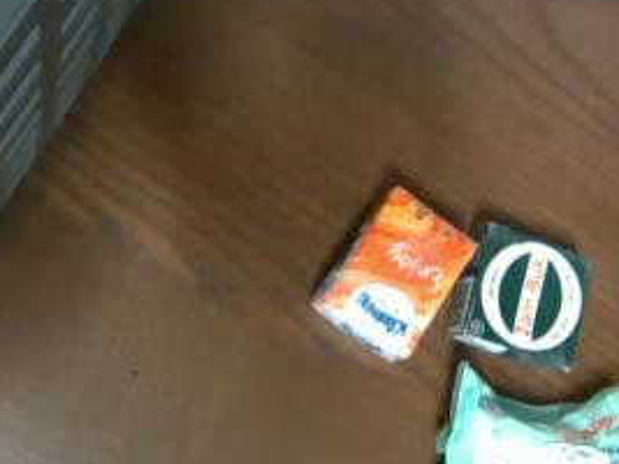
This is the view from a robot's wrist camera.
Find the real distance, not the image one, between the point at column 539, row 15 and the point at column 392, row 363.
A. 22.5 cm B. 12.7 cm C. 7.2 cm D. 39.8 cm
A

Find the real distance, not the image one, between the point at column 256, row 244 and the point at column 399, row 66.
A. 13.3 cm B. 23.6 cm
A

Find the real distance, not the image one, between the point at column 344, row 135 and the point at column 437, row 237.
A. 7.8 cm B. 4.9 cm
A

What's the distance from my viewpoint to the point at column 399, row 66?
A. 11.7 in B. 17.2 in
B

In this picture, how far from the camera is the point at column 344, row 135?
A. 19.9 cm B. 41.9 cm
B

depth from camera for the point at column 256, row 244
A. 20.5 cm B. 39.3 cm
B

